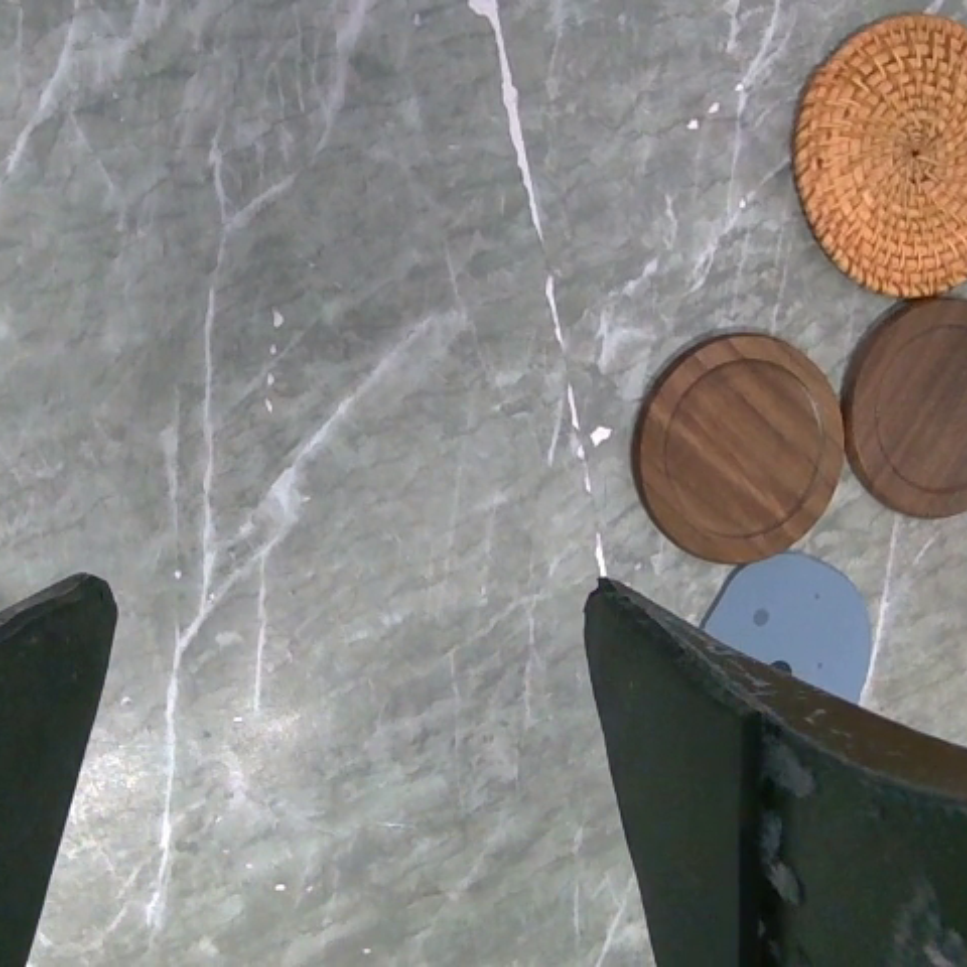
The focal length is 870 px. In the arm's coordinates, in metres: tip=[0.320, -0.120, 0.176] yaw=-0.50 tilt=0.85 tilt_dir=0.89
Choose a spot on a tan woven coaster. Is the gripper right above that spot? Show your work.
Tan woven coaster: at (911, 121)
Spot straight below the gripper: (265, 512)
Offset right in the image: about 0.250 m
Offset up in the image: about 0.154 m
Image right, in the arm's axes = (cos(yaw), sin(yaw)) = (cos(-0.50), sin(-0.50)) = (0.878, -0.479)
Image up, in the arm's axes = (-sin(yaw), cos(yaw)) = (0.479, 0.878)
Move = offset right * image right + offset up * image up = 0.250 * (0.878, -0.479) + 0.154 * (0.479, 0.878) = (0.293, 0.015) m
Target = tip + move = (0.320, -0.120) + (0.293, 0.015) = (0.613, -0.105) m
Length of the move = sqrt(0.293^2 + 0.015^2) = 0.293 m
Lined up (within 0.02 m)? 0.293 >= 0.02, so no
